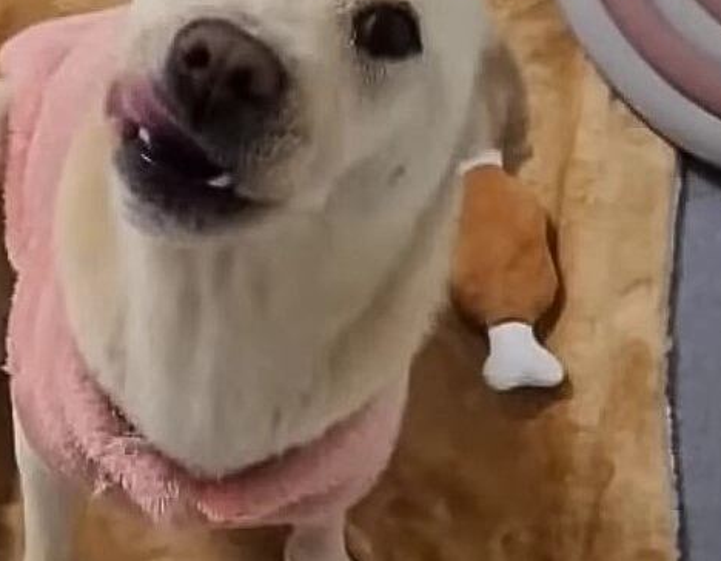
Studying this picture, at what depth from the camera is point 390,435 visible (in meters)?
1.33

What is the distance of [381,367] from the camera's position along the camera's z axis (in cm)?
122

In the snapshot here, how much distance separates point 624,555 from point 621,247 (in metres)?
0.27

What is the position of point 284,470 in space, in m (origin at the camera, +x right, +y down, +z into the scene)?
(-0.05, 0.12, 1.25)

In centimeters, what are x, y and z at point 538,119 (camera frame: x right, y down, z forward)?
(15, -14, 176)

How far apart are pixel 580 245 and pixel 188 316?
60cm

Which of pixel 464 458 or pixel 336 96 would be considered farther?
pixel 464 458

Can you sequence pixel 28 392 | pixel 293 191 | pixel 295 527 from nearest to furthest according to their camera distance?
pixel 293 191 < pixel 28 392 < pixel 295 527

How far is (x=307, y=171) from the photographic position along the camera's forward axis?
105 cm

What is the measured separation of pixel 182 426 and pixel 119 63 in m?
0.24

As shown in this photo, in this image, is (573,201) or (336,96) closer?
(336,96)

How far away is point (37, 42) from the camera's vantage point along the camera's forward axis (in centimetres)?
136

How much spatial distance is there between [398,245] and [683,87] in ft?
2.14

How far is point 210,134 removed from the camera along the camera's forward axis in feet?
3.40

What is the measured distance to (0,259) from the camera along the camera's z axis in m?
1.45

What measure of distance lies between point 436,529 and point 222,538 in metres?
0.16

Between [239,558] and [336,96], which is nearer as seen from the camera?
[336,96]

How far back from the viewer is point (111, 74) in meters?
1.11

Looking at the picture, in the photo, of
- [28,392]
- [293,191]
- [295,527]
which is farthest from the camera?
[295,527]

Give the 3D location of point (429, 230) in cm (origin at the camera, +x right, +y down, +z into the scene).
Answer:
(4, -3, 117)

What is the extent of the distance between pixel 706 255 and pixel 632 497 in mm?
239

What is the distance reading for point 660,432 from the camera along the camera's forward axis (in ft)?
5.33

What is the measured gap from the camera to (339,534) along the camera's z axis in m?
1.48
